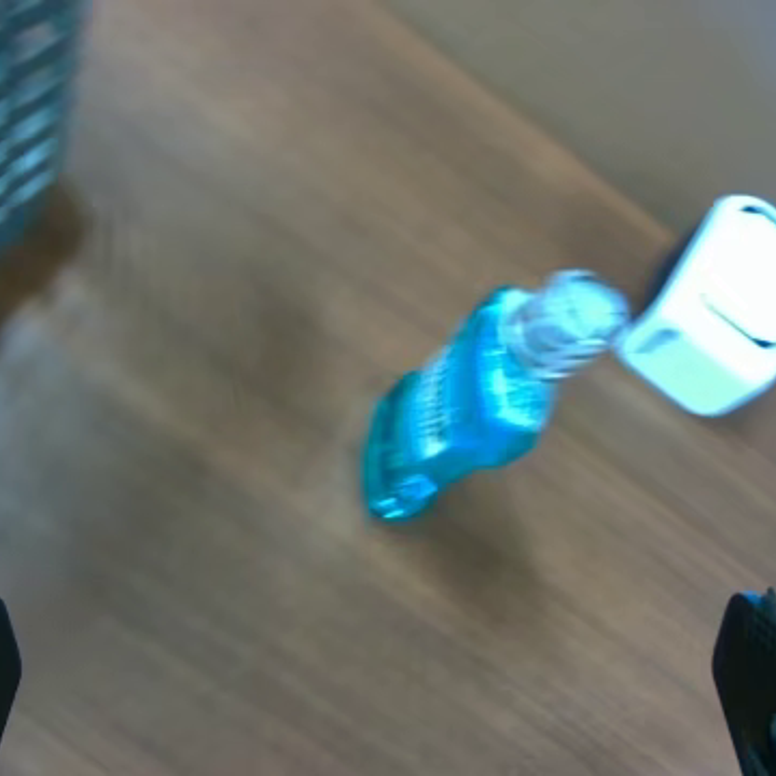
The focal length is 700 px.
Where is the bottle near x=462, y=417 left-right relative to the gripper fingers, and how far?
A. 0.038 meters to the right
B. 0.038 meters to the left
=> A
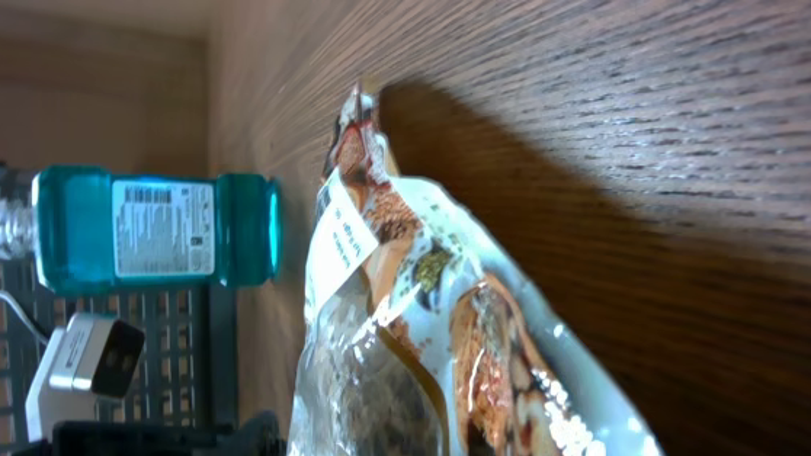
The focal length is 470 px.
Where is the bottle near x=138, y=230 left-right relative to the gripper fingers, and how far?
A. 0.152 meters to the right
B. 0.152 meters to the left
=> B
